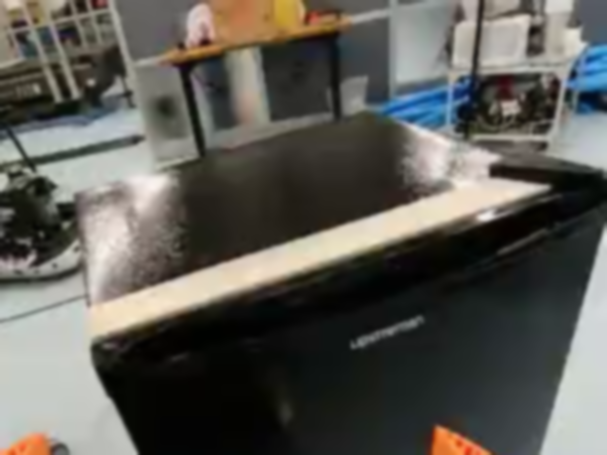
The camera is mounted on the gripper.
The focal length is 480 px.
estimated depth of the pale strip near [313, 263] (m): 0.41
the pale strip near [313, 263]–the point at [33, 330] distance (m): 1.88
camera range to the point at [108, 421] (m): 1.33
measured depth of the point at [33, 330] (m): 1.86
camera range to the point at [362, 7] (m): 3.27
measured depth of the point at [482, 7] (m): 2.63
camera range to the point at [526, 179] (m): 0.50
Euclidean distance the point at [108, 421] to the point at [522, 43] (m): 2.60
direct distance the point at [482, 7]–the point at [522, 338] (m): 2.47
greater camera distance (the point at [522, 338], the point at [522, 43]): point at [522, 43]
